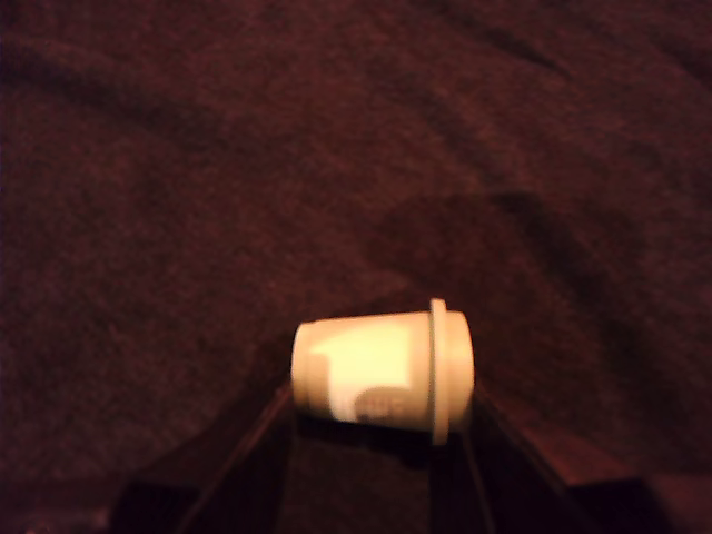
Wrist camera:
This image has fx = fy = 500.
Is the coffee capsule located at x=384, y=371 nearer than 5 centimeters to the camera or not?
nope
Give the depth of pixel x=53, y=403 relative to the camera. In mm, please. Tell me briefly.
Pixel x=53, y=403 appears at a camera distance of 146 millimeters.
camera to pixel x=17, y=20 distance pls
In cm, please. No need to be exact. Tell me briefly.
Looking through the camera, pixel x=17, y=20 is about 24 centimeters away.
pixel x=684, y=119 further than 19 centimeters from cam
yep
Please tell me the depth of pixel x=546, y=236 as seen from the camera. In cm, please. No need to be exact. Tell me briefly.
Pixel x=546, y=236 lies at roughly 19 centimeters from the camera.
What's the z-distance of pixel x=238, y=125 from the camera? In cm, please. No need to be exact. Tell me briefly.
Pixel x=238, y=125 sits 21 centimeters from the camera.
